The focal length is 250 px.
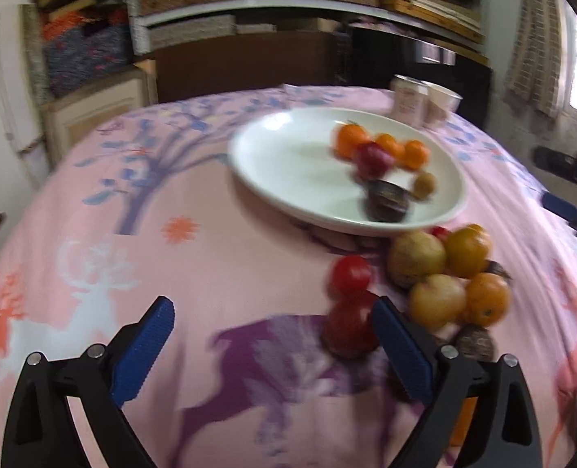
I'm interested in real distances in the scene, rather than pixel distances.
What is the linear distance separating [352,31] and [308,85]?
341 mm

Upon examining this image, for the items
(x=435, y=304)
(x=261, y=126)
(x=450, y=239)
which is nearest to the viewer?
(x=435, y=304)

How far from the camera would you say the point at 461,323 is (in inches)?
5.77

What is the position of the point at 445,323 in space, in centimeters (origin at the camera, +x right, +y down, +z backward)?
(10.3, 5.8, -13.2)

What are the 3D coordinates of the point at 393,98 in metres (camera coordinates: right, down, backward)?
(0.193, -0.241, -0.374)

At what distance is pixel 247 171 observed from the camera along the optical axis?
0.706 ft

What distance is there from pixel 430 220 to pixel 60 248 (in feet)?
1.102

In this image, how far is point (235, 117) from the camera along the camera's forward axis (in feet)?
1.264

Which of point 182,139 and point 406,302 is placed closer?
point 406,302

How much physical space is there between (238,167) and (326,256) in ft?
0.351

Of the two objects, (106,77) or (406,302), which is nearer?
(406,302)

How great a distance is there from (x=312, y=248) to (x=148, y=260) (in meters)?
0.136

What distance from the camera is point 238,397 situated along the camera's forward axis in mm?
120

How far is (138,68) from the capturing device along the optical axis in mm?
762

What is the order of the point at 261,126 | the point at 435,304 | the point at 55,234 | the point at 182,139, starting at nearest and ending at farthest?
1. the point at 435,304
2. the point at 55,234
3. the point at 261,126
4. the point at 182,139

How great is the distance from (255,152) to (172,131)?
0.184 metres

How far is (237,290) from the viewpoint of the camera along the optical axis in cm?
17.0

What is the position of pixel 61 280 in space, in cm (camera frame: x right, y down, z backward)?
(-20.0, 4.3, -15.1)

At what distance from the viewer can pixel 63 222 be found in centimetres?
20.0

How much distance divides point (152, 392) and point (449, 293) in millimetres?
191

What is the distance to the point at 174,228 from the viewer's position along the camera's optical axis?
209 millimetres

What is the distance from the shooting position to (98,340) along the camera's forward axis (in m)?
0.129
